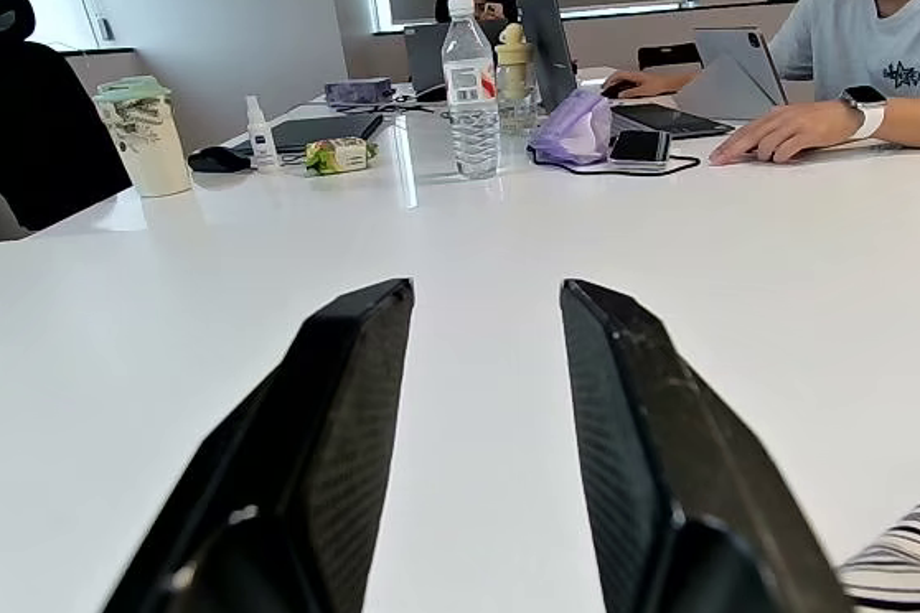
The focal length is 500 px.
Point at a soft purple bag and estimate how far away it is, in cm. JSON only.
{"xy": [576, 132], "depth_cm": 67.5}
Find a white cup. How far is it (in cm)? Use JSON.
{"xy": [132, 104], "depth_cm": 61.3}
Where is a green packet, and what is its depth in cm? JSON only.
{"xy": [345, 154], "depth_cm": 72.3}
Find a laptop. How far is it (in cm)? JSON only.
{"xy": [558, 66], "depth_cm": 84.7}
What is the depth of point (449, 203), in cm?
57.1
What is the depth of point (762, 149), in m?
0.608
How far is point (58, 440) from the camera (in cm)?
26.8
